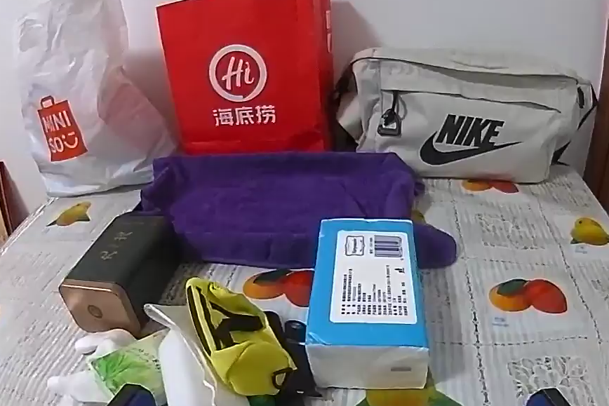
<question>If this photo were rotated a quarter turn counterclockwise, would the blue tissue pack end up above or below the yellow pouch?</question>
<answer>above</answer>
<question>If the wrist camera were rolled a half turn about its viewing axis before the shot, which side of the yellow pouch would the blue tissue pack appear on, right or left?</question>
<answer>left</answer>
